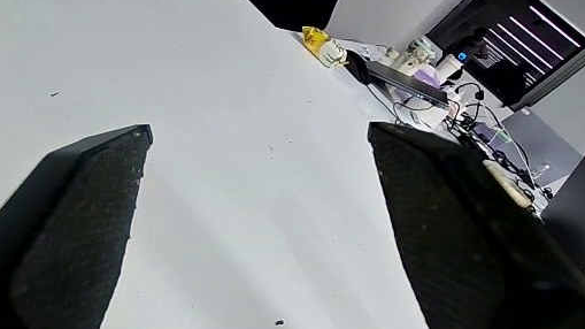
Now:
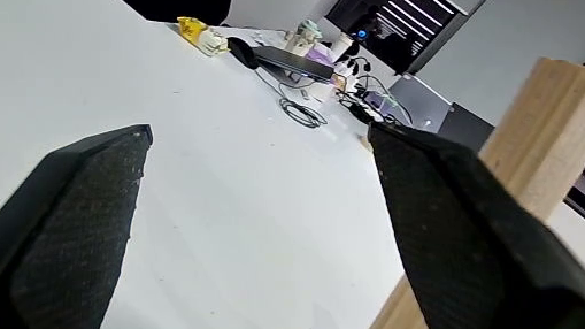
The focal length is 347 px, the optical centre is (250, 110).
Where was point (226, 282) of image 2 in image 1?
[390, 309]
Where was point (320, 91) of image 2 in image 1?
[433, 116]
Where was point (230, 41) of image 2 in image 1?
[348, 55]
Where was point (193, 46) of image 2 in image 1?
[313, 56]
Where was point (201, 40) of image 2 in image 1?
[322, 51]
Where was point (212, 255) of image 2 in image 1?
[372, 277]
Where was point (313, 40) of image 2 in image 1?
[424, 60]
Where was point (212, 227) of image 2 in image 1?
[365, 246]
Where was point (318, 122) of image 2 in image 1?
hidden
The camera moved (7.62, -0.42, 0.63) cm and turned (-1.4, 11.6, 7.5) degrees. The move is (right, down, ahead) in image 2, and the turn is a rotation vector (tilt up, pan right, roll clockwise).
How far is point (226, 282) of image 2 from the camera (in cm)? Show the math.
Match in image 1: (390, 309)
Lens distortion: small
Without the rotation = (390, 309) rotated by (1.4, -11.6, -7.5) degrees = (334, 272)
Shift in x = 334 - 226 = 108 px
Pixels from centre = 334 - 250 = 84 px
Depth = (focal length * move right - pixels from centre * move ahead) / shift = (347 * 7.62 - 84 * 0.63) / 108 = (2644.14 - 52.92) / 108 = 2591.22 / 108 = 24.0 cm
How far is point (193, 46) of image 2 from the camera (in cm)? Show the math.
Match in image 1: (313, 56)
Lens distortion: small
Without the rotation = (313, 56) rotated by (1.4, -11.6, -7.5) degrees = (234, 45)
Shift in x = 234 - 193 = 41 px
Pixels from centre = 234 - 250 = -16 px
Depth = (focal length * move right - pixels from centre * move ahead) / shift = (347 * 7.62 - (-16) * 0.63) / 41 = (2644.14 - (-10.08)) / 41 = 2654.22 / 41 = 64.7 cm
